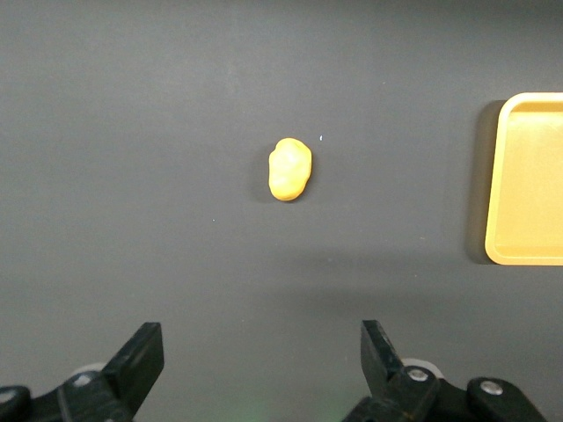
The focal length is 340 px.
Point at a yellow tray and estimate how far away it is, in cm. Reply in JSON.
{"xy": [524, 223], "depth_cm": 54.8}
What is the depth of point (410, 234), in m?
0.558
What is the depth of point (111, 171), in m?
0.548
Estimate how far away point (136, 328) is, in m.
0.594
